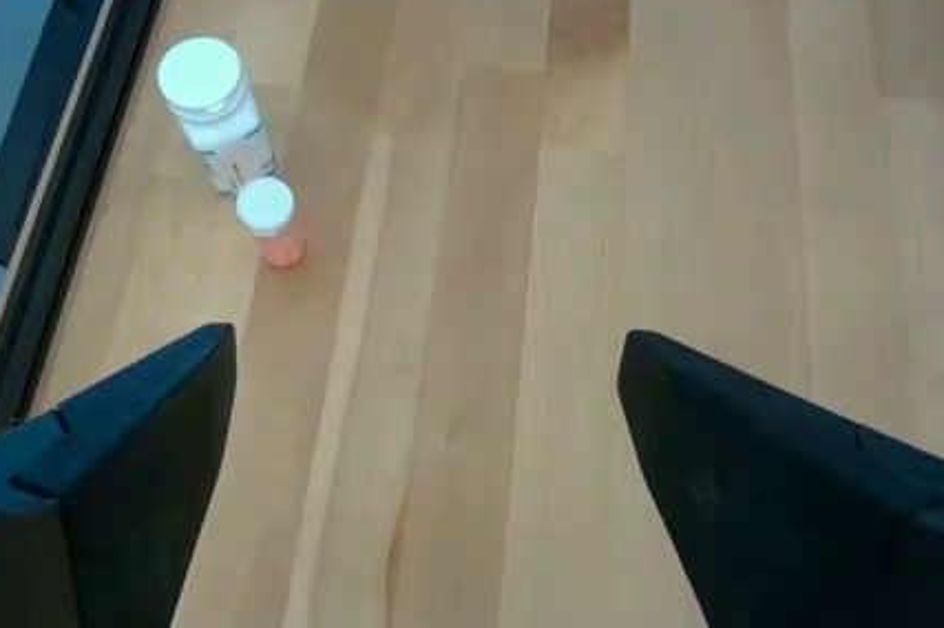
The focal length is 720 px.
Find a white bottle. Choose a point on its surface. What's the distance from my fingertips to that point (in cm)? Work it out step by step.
Where the fingertips would meet: at (433, 362), depth ~ 11.0 cm
White bottle: at (211, 100), depth ~ 32.5 cm
Ahead = object depth - fingertip depth = 32.5 - 11.0 = 21.5 cm
Right of the fingertips ~ -8.1 cm
Down from the fingertips ~ -8.1 cm
Distance = sqrt(ahead**2 + right**2 + down**2) = sqrt(21.5**2 + (-8.1)**2 + (-8.1)**2) = 24.4 cm
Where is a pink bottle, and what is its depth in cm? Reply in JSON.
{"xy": [264, 197], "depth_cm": 32.9}
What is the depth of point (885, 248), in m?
0.370
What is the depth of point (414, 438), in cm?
34.6
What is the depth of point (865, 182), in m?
0.384
